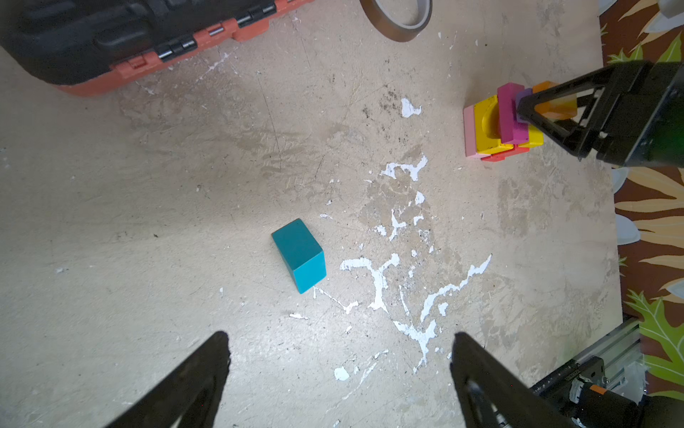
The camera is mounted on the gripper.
Input: Estimate the gripper-frame move that brings the fingertips to the pink block at [514, 130]. Round it.
Output: right: 19 centimetres; up: 4 centimetres; forward: 21 centimetres
Input: Find the distance between the teal box-shaped block at [300, 250] and the camera. Round it.
Output: approx. 20 centimetres
Input: If I'm looking through this camera, how far away is the yellow block at [488, 136]? Round it.
Output: approx. 29 centimetres
Input: Find the gripper-frame vertical offset from the pointing axis to the yellow block at [488, 136]. Round it.
Output: up: 3 centimetres
